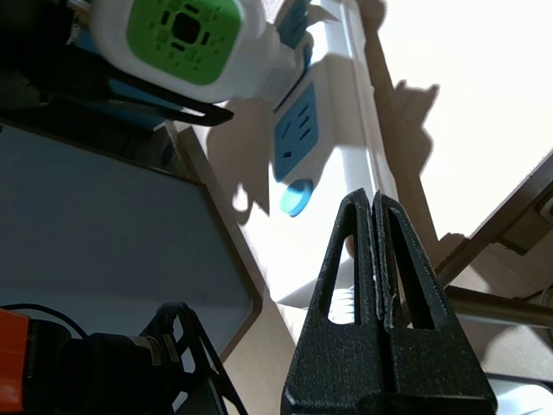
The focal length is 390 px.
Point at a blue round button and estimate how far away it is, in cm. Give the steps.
Location: (296, 196)
Edges: (287, 213), (306, 179)
Apparent size = sqrt((306 - 287)^2 + (213 - 179)^2) = 39 px
Real size ≈ 1.6 cm
Distance from the camera = focal length * real size / apparent size = 390 * 1.6 / 39 = 16.0 cm
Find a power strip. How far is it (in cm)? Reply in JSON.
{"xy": [328, 159], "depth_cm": 14.1}
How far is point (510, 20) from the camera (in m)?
0.134
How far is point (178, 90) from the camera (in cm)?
14.5
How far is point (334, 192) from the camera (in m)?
0.133
